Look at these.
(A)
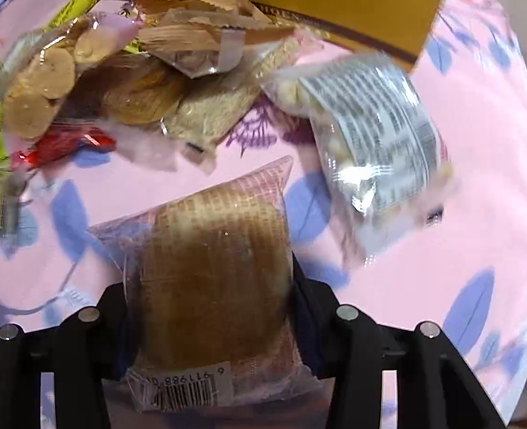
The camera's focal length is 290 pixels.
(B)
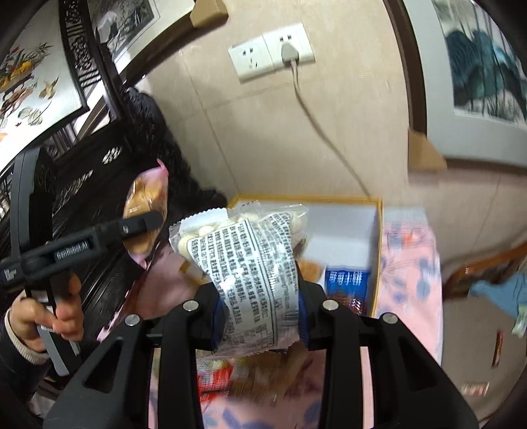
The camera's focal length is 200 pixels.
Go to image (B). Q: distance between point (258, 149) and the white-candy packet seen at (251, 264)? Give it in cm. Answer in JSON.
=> {"answer_cm": 44.2}
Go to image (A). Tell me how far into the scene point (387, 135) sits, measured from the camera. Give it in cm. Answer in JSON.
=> {"answer_cm": 11.4}
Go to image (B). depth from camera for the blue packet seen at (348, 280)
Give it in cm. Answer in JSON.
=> {"answer_cm": 32.4}
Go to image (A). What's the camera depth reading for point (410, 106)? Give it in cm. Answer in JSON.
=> {"answer_cm": 11.6}
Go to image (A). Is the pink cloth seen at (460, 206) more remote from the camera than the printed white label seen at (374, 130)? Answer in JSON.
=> {"answer": true}
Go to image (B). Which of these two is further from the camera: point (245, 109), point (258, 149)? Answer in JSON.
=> {"answer": "point (258, 149)"}
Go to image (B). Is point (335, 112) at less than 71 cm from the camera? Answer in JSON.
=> {"answer": true}
